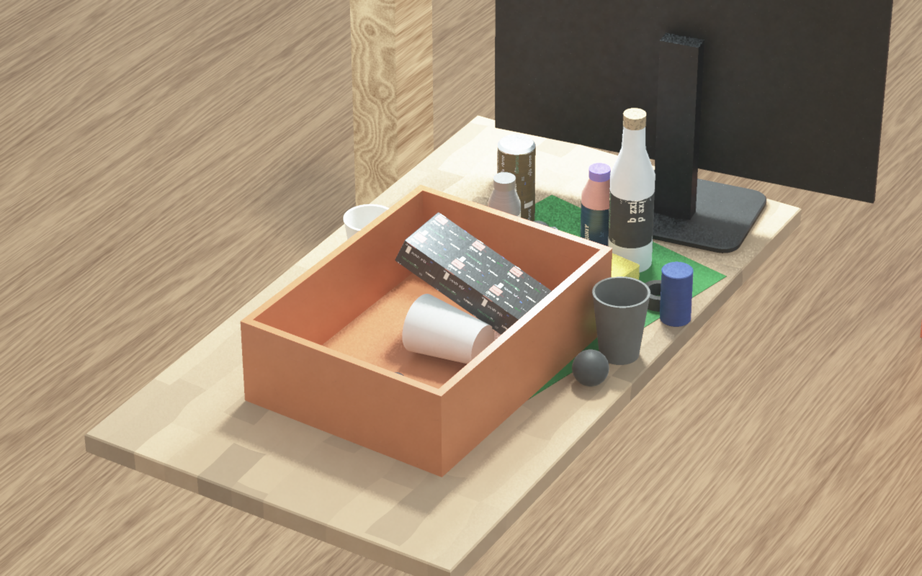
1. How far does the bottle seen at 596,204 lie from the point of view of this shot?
366 centimetres
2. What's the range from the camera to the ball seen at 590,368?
342 centimetres
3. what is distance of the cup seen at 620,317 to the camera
343 centimetres
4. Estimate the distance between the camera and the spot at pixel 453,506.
323 centimetres
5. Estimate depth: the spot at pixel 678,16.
364 centimetres
